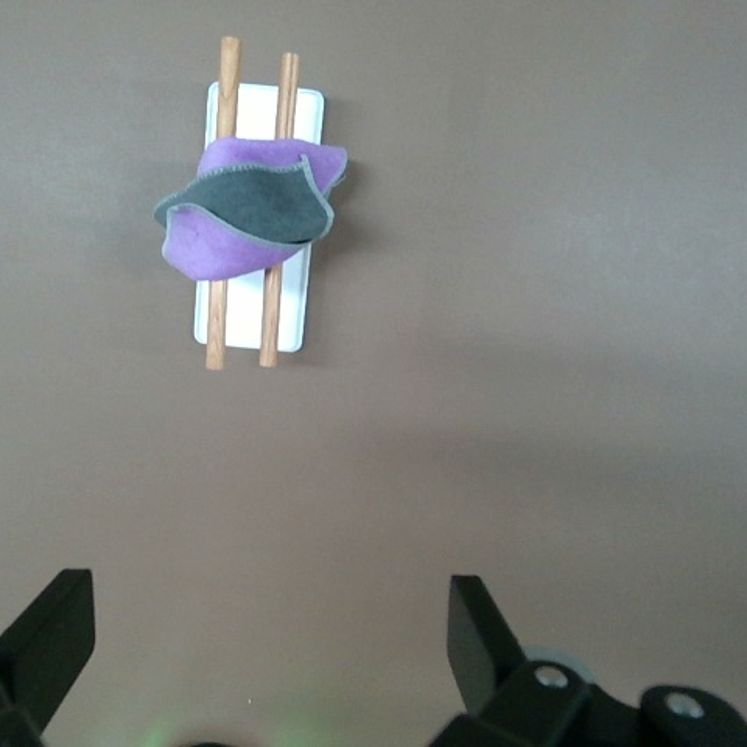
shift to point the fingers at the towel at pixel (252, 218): Left 0.03 metres, then up 0.15 metres.
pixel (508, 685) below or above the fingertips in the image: Below.
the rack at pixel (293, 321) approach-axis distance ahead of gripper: 0.42 metres.
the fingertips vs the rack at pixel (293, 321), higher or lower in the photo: Lower.
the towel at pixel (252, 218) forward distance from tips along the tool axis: 0.28 metres.
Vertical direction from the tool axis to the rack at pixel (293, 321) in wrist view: Up.
